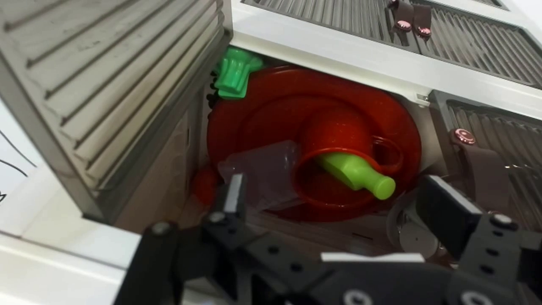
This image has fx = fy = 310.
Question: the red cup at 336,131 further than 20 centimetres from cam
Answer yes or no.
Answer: yes

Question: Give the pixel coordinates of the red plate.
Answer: 267,110

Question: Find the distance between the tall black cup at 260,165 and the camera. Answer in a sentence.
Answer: I can't tell, because I don't see any tall black cup.

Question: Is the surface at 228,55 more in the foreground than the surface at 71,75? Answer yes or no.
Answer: no

